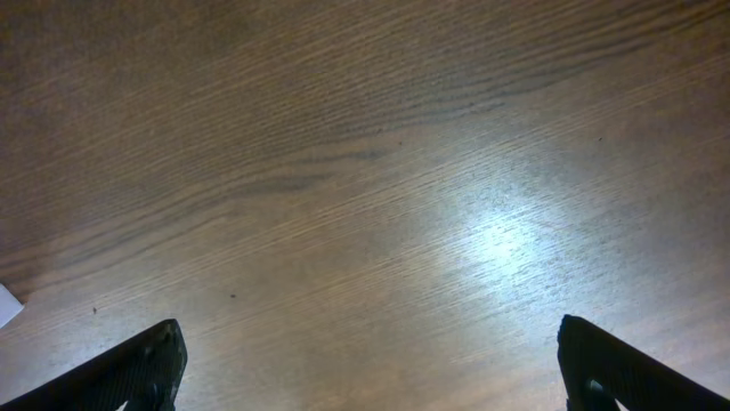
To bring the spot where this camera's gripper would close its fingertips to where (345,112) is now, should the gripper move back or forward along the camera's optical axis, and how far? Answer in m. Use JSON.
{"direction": "forward", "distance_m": 0.117}

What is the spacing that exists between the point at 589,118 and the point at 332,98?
0.159 metres

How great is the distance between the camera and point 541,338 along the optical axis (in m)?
0.296

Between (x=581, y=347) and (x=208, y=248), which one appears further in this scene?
(x=208, y=248)

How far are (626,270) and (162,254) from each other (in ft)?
1.085

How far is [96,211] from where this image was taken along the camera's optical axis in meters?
0.218

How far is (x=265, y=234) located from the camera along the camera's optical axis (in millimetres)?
235

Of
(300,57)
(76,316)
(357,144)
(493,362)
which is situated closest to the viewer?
(300,57)

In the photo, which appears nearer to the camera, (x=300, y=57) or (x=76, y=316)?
(x=300, y=57)

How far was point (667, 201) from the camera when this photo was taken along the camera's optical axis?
0.258m

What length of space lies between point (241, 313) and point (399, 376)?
0.136 meters

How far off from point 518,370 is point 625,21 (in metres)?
0.263

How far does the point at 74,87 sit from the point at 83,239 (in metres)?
0.091

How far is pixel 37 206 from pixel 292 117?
0.159 meters

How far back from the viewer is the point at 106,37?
7.27 inches

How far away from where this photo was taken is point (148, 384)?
8.3 cm

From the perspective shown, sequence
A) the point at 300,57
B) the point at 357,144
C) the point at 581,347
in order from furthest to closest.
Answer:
the point at 357,144 > the point at 300,57 > the point at 581,347

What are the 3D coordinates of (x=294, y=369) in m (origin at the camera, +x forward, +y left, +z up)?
(0.282, 0.051, -0.126)

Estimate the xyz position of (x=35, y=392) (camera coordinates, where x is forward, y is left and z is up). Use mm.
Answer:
(64, 57, -33)

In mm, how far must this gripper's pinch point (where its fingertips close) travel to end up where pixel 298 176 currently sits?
143

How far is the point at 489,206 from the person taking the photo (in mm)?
244

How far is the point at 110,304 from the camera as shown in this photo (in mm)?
244

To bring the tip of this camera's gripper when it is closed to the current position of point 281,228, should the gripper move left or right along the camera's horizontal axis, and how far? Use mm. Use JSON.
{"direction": "left", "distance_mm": 51}

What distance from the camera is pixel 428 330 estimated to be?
280 millimetres

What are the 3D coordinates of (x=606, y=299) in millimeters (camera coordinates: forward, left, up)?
(287, -191, -75)

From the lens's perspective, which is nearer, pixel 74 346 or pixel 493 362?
pixel 74 346

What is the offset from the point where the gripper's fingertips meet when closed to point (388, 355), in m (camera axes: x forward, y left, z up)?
(0.191, -0.021, -0.082)
